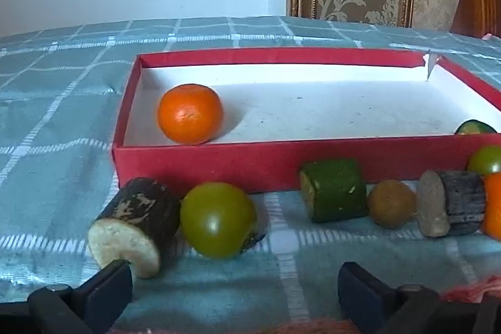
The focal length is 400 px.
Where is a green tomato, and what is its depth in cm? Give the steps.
Position in the image: (217, 219)
Edges: (179, 220), (256, 220)
Size in pixels = 256 - 179 = 77 px
Real size ≈ 3.3 cm
Depth = focal length × real size / size in pixels = 400 × 3.3 / 77 = 17.1 cm
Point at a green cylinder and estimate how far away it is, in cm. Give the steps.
Position in the image: (332, 190)
Edges: (302, 195), (365, 184)
Size in pixels = √((365 - 302)² + (195 - 184)²) = 64 px
Real size ≈ 3.2 cm
Depth = focal length × real size / size in pixels = 400 × 3.2 / 64 = 20.0 cm
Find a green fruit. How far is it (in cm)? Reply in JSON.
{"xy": [475, 126], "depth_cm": 24.2}
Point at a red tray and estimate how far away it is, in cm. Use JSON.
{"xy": [300, 167], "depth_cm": 20.3}
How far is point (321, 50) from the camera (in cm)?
37.9
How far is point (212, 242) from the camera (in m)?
0.166
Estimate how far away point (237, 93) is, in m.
0.348
